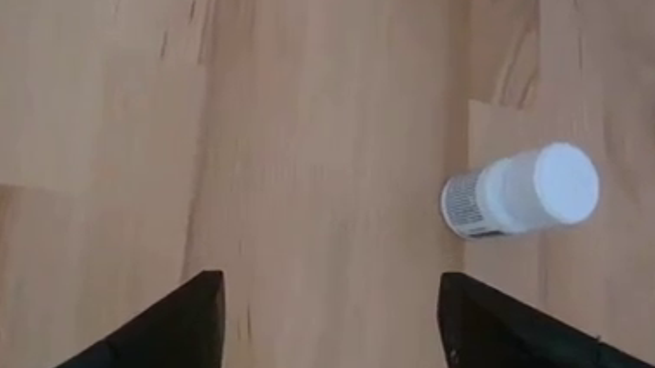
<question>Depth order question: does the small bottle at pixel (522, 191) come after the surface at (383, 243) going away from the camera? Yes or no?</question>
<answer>No.</answer>
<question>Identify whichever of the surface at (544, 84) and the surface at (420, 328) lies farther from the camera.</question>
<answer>surface at (544, 84)</answer>
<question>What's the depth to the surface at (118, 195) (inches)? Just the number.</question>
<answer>9.1</answer>
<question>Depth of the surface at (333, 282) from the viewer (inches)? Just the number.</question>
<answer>10.2</answer>
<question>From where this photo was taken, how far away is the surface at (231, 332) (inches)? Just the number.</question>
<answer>9.4</answer>
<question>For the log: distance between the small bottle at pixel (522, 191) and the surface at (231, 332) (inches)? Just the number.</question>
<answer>5.4</answer>
